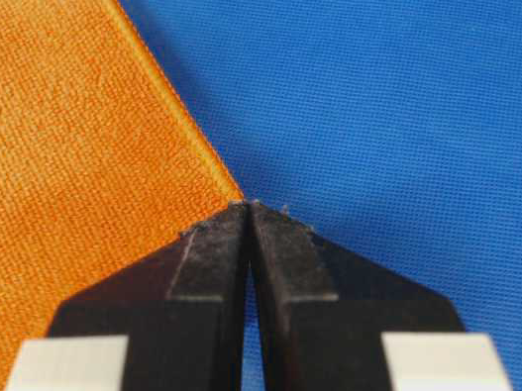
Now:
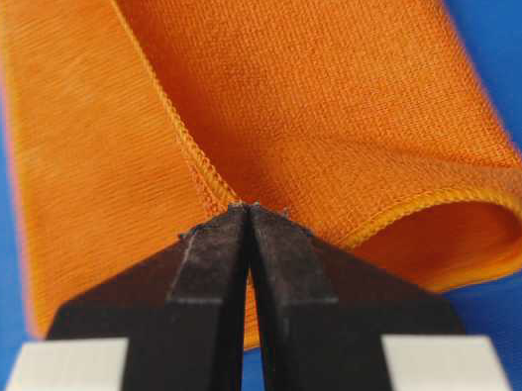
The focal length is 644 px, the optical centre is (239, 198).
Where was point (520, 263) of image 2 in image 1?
out of view
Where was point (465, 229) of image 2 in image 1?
out of view
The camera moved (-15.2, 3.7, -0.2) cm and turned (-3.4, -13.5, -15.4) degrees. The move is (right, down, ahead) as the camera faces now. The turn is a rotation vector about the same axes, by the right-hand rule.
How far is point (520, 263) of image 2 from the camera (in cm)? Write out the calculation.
In image 1: out of view, so can't triangulate
Depth by eye ~ 19.0 cm
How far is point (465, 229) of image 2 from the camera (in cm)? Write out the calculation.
In image 1: out of view, so can't triangulate
Depth by eye ~ 19.4 cm
